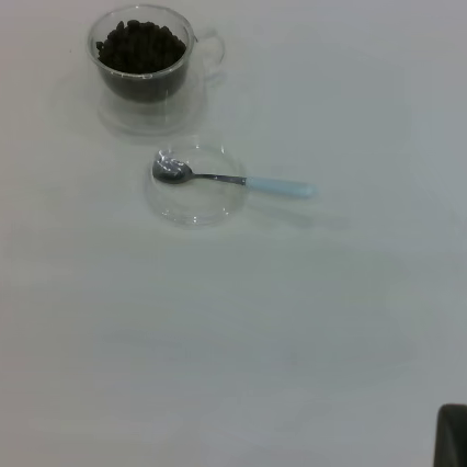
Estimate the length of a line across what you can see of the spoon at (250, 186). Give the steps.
Actual size ≈ 13.0 cm
Edge pixels: (152, 165), (303, 198)
Apparent size = √((303 − 152)² + (198 − 165)²) = 155 px
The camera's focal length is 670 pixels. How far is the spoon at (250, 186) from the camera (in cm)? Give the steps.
Depth = focal length × actual size ÷ apparent size = 670 × 13.0 ÷ 155 = 56.2 cm
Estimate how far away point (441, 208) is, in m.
0.562
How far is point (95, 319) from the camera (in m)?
0.497
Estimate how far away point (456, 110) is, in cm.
61.9
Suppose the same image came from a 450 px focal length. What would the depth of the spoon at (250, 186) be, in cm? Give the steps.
Depth = focal length × actual size ÷ apparent size = 450 × 13.0 ÷ 155 = 37.7 cm
